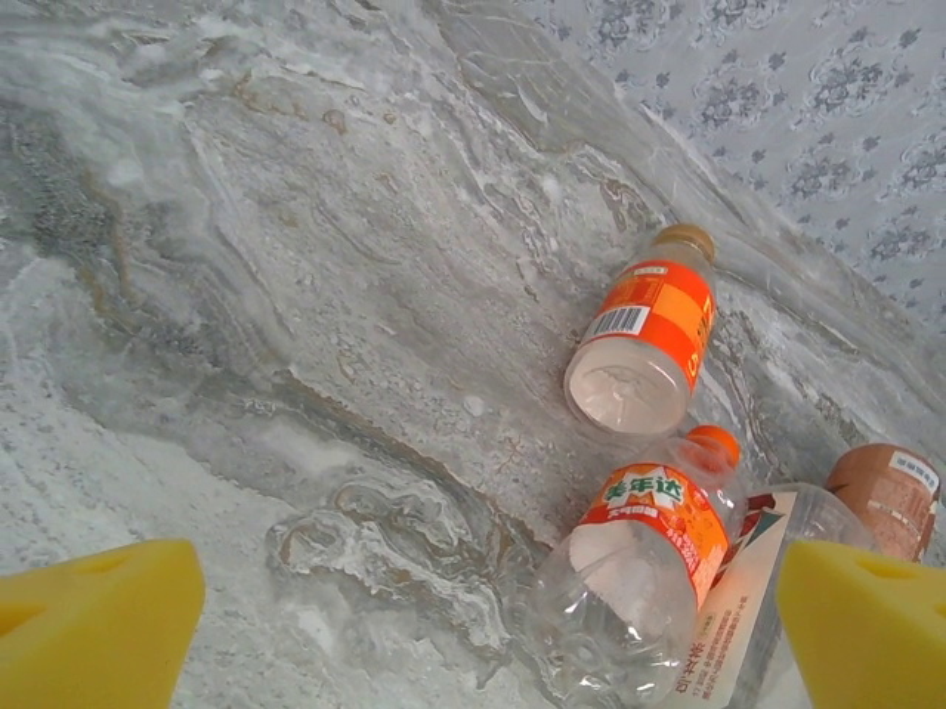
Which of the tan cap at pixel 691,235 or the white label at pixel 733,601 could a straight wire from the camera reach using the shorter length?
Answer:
the white label
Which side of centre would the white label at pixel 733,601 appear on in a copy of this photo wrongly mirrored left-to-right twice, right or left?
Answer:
right
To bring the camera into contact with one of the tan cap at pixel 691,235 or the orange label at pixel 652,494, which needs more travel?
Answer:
the tan cap
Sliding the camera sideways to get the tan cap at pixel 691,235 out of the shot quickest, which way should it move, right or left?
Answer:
left
